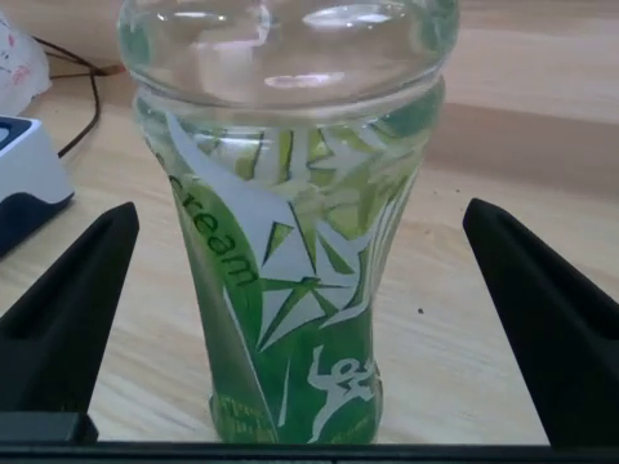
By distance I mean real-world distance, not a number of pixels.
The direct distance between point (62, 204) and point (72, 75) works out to 0.347m.
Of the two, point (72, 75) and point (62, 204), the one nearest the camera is point (62, 204).
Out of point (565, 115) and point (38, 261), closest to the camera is point (38, 261).
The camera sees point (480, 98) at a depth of 0.431m.
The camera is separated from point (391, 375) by 0.213m.
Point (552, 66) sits 0.390m from the camera.
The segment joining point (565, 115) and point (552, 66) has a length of 0.047m.
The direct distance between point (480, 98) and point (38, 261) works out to 0.415m.
